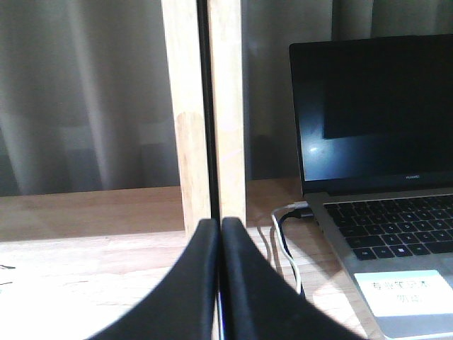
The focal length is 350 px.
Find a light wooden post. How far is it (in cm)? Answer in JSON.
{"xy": [180, 12], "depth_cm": 18.0}
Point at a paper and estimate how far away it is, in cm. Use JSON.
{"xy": [414, 292], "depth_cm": 31.6}
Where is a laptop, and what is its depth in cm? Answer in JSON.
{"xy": [373, 98], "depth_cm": 47.4}
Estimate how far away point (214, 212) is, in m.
0.21
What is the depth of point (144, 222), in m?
0.47
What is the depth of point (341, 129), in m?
0.48
